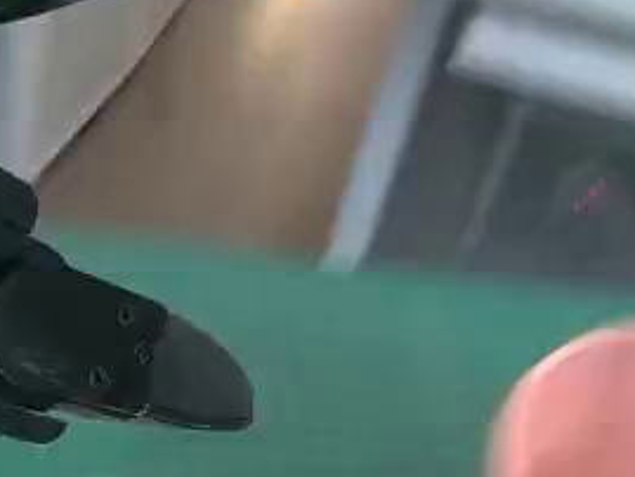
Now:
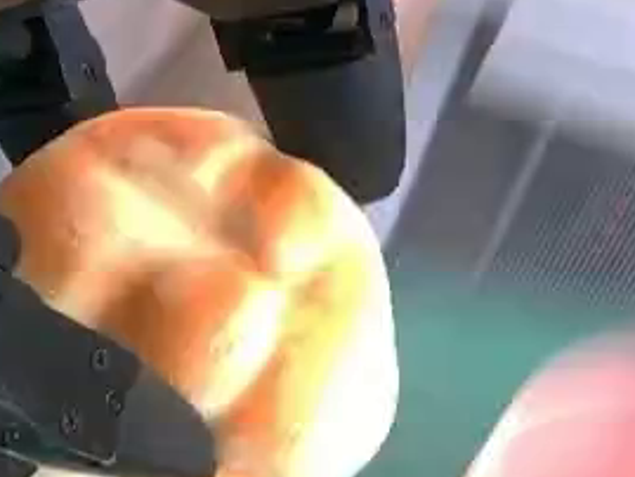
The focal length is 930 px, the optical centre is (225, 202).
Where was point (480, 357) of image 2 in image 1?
[486, 323]
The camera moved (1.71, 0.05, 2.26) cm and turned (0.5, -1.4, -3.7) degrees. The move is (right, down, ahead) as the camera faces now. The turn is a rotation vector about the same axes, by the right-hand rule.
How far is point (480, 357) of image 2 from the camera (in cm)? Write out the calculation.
In image 1: (486, 323)
Lens distortion: small
Corrected for the turn = (486, 323) rotated by (-0.5, 1.4, 3.7) degrees = (502, 350)
Shift in x = 502 - 480 = 22 px
Pixels from centre = 502 - 225 = 277 px
Depth = (focal length × move right - pixels from centre × move ahead) / shift = (930 × 1.71 - 277 × 2.26) / 22 = (1590.3 - 626.02) / 22 = 964.28 / 22 = 43.8 cm
